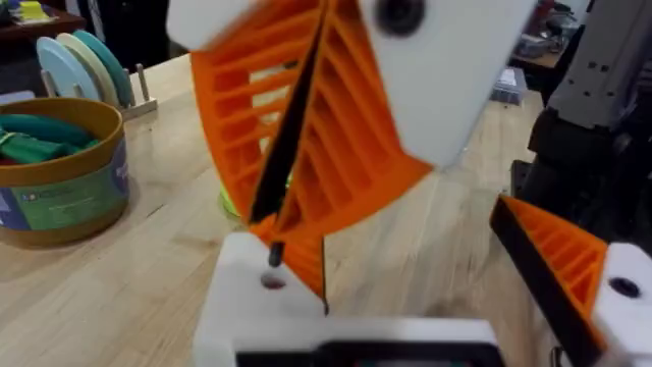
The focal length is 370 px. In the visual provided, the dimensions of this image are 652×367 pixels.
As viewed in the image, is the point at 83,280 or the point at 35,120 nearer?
the point at 83,280

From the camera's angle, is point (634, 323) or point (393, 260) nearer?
point (634, 323)

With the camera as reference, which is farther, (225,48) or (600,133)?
(600,133)

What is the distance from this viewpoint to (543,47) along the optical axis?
1.32 meters

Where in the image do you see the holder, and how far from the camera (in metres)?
(255, 305), 0.116 metres

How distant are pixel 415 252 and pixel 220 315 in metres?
0.32

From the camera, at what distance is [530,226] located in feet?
0.64

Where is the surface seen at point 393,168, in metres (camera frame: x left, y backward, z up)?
(-0.020, -0.107, 0.005)

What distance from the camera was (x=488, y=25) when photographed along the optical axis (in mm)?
82

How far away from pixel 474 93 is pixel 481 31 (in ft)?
0.04

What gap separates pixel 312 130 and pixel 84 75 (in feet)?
1.63

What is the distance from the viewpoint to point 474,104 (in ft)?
0.29

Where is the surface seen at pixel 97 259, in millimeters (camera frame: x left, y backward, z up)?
(213, -349, -68)

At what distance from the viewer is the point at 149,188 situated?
1.451 feet

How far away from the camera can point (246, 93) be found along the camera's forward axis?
0.413 feet

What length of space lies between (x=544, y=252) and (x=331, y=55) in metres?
0.15

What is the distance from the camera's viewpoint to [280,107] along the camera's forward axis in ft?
0.40

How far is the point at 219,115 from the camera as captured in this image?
0.13 meters
